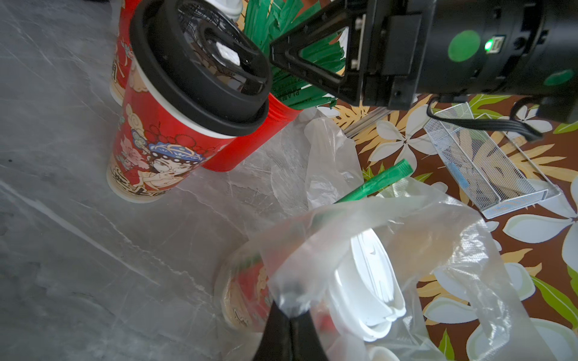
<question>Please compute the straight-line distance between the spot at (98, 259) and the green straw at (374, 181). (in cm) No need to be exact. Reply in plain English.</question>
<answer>As the crow flies, the spot at (98, 259) to the green straw at (374, 181) is 25 centimeters.</answer>
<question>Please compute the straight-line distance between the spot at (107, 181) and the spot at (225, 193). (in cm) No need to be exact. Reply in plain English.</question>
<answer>As the crow flies, the spot at (107, 181) to the spot at (225, 193) is 13 centimeters.</answer>
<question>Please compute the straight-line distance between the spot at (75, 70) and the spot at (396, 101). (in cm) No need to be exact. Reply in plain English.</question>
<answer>As the crow flies, the spot at (75, 70) to the spot at (396, 101) is 32 centimeters.</answer>
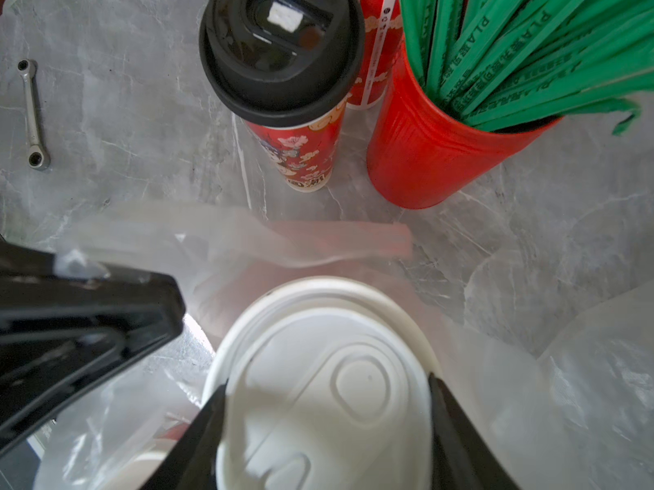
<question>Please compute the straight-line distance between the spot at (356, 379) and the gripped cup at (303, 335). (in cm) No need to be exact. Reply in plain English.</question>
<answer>As the crow flies, the spot at (356, 379) to the gripped cup at (303, 335) is 2 centimeters.</answer>
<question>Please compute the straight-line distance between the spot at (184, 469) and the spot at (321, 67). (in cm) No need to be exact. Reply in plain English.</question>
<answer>As the crow flies, the spot at (184, 469) to the spot at (321, 67) is 15 centimeters.</answer>
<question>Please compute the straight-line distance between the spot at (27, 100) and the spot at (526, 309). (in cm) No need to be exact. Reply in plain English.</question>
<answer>As the crow flies, the spot at (27, 100) to the spot at (526, 309) is 62 centimeters.</answer>
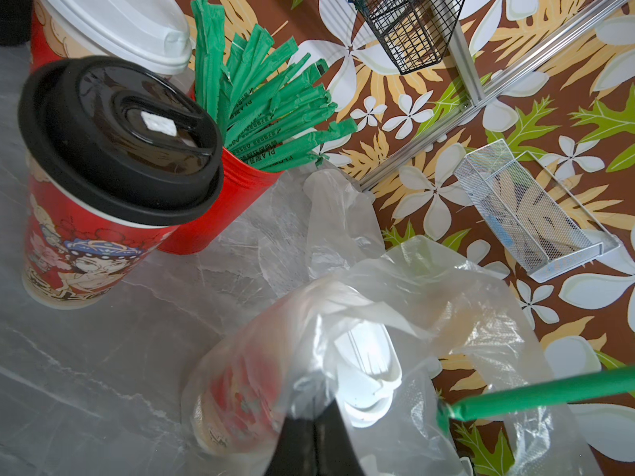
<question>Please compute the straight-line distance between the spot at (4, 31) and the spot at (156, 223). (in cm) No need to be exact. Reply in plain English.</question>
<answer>As the crow flies, the spot at (4, 31) to the spot at (156, 223) is 31 centimeters.</answer>
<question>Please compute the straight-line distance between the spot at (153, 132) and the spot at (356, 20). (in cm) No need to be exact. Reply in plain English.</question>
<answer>As the crow flies, the spot at (153, 132) to the spot at (356, 20) is 54 centimeters.</answer>
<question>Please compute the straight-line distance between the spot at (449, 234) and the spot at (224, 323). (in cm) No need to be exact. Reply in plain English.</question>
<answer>As the crow flies, the spot at (449, 234) to the spot at (224, 323) is 64 centimeters.</answer>
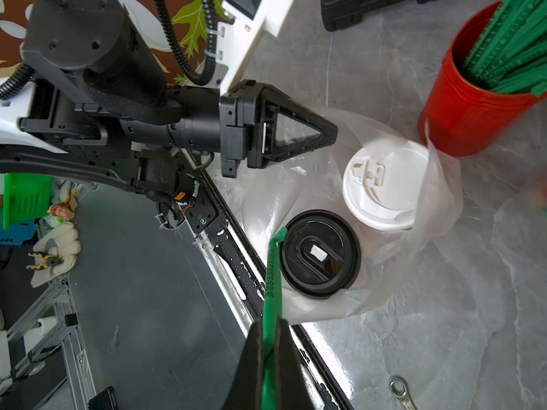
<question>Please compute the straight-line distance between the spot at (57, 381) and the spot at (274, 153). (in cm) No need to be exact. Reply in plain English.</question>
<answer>As the crow flies, the spot at (57, 381) to the spot at (274, 153) is 91 centimeters.</answer>
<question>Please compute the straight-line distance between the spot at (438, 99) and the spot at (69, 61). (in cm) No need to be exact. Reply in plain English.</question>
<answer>As the crow flies, the spot at (438, 99) to the spot at (69, 61) is 38 centimeters.</answer>
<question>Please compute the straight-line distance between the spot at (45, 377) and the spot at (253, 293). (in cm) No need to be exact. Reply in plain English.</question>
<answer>As the crow flies, the spot at (45, 377) to the spot at (253, 293) is 74 centimeters.</answer>
